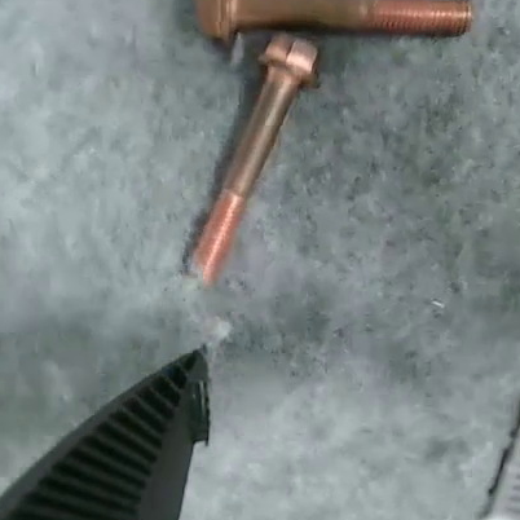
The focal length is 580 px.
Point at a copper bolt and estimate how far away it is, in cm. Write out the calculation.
Position in the image: (251, 154)
Opposite edges: (209, 284), (295, 38)
Size in the image = sqrt((295 - 209)**2 + (284 - 38)**2) = 261 px
Real size ~ 7.5 cm
Distance = focal length * real size / size in the image = 580 * 7.5 / 261 = 16.7 cm
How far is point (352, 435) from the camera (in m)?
0.183
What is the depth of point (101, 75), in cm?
18.4
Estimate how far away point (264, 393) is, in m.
0.186
